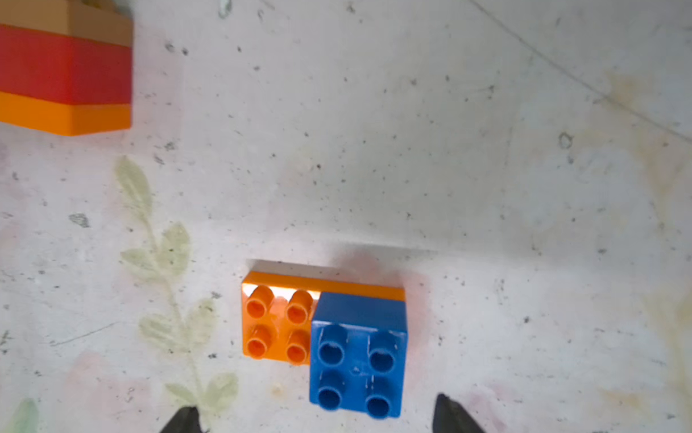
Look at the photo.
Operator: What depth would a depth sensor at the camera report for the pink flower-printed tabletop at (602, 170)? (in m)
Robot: 0.134
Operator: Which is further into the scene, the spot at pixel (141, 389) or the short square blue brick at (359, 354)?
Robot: spot at pixel (141, 389)
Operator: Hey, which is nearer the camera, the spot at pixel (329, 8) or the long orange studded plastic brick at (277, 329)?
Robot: spot at pixel (329, 8)
